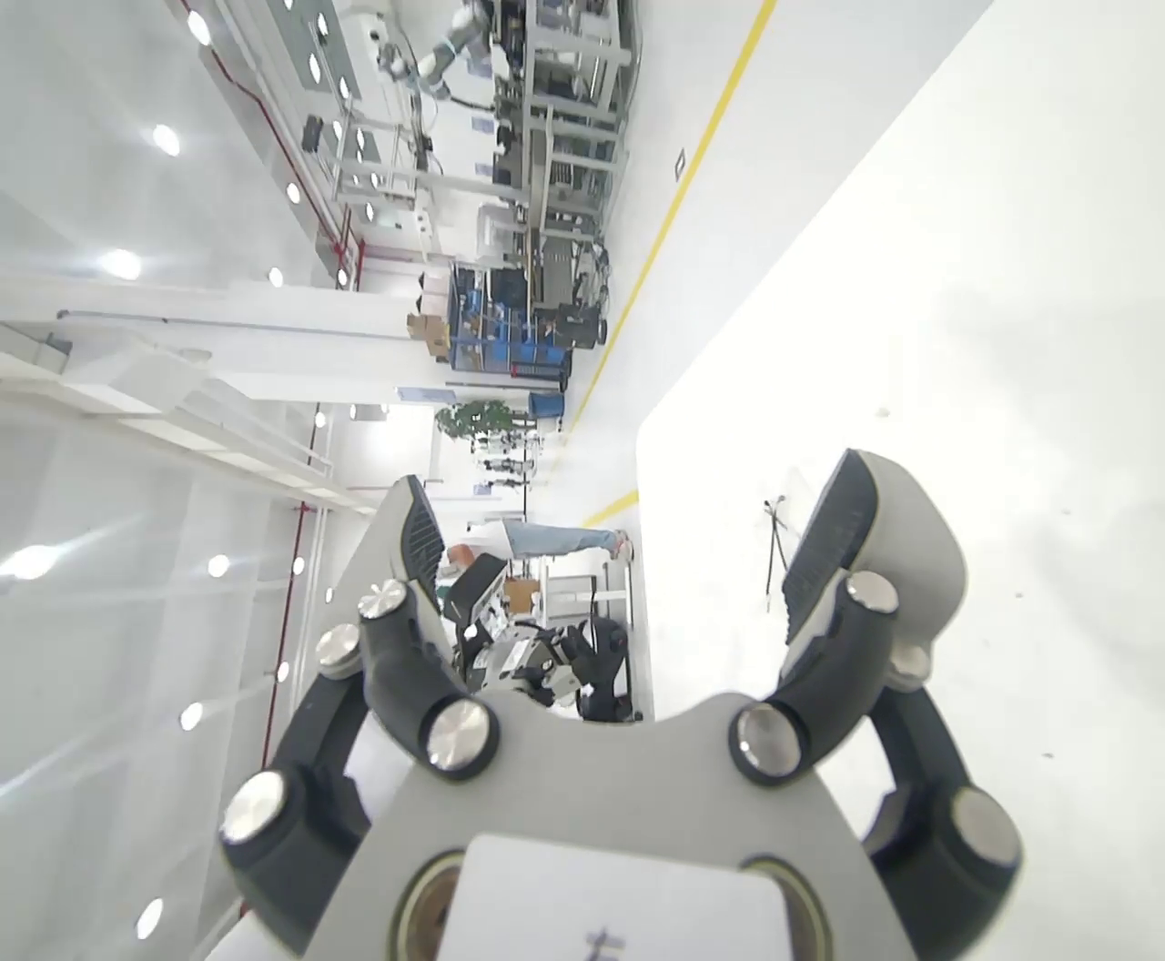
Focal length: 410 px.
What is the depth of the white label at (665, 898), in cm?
4.4
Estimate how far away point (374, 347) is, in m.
5.069
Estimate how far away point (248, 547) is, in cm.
452.4
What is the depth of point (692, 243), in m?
2.180
